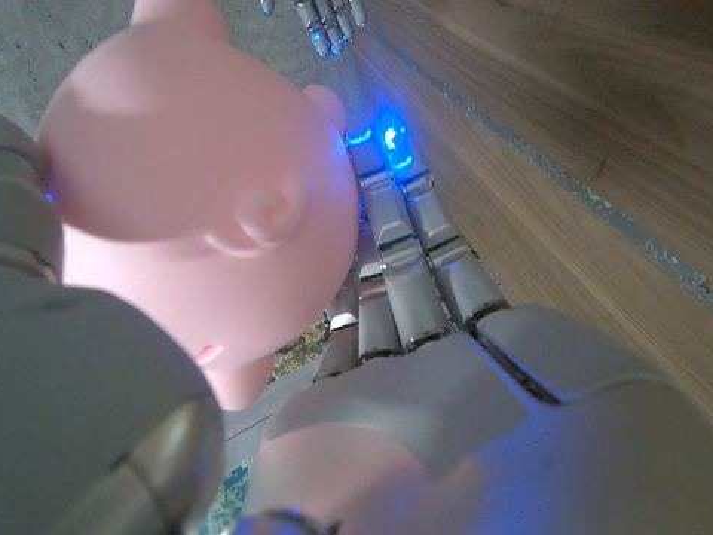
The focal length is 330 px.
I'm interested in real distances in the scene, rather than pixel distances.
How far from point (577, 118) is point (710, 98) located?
3.97 inches

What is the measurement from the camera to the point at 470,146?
0.485 metres

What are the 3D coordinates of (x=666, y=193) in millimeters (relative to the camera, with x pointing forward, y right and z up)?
(239, 227, 49)

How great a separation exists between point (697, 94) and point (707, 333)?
6.47 inches

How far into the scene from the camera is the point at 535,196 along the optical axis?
386 millimetres

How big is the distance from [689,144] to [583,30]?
0.364ft

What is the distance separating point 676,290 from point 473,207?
318 mm

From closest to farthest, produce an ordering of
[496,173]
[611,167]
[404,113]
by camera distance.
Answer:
[611,167] < [496,173] < [404,113]

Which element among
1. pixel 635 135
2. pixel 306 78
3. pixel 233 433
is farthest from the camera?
pixel 306 78

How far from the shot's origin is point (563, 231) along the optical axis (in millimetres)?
361

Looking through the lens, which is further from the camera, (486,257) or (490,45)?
(486,257)

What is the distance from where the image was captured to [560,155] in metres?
0.323

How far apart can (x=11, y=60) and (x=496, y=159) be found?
93.5 cm

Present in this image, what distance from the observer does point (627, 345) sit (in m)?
0.335

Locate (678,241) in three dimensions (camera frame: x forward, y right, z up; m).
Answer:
(0.244, 0.242, 0.018)

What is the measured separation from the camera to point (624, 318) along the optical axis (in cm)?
32.4

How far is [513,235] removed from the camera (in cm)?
46.8

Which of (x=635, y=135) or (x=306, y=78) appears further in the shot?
(x=306, y=78)

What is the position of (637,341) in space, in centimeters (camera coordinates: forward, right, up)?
(31.9, 27.7, -6.7)

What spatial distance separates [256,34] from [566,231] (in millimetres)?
797

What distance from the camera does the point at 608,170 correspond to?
0.914ft

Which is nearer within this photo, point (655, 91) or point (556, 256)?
point (655, 91)

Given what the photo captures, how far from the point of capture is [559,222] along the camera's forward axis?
0.364 meters
